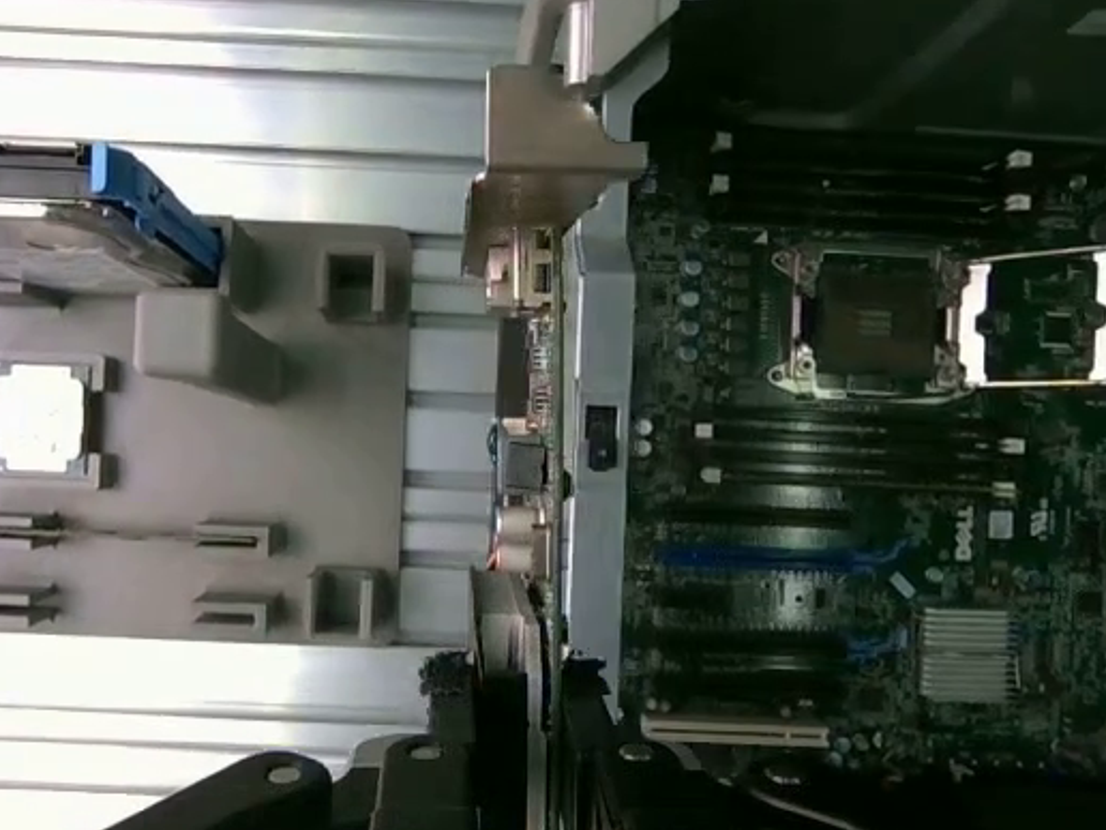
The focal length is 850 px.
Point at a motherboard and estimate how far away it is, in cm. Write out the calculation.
Position in the image: (890, 541)
Endpoints: (887, 768), (899, 140)
Size in the image = √((899 − 887)² + (768 − 140)²) = 628 px
Real size ≈ 30.4 cm
Distance = focal length × real size / size in the image = 850 × 30.4 / 628 = 41.1 cm
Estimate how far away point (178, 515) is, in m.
0.41
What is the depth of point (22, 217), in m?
0.27
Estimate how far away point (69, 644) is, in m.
0.41
